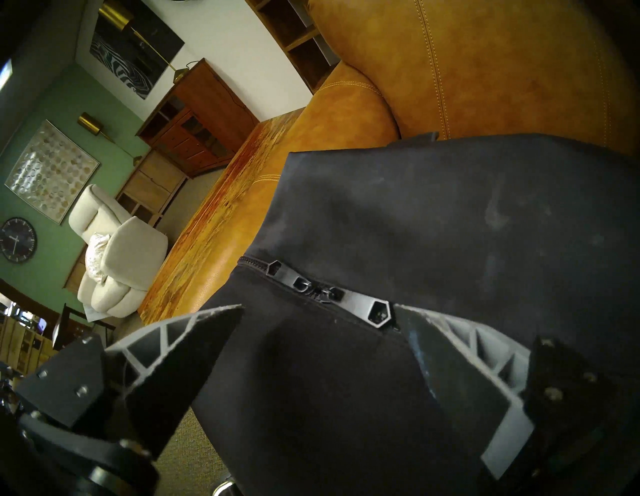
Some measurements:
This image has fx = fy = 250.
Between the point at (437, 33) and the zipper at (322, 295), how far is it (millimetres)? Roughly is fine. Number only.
460
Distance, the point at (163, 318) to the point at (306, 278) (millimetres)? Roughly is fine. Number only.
913
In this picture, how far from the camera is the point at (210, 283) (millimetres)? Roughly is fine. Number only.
381
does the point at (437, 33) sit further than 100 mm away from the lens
Yes.
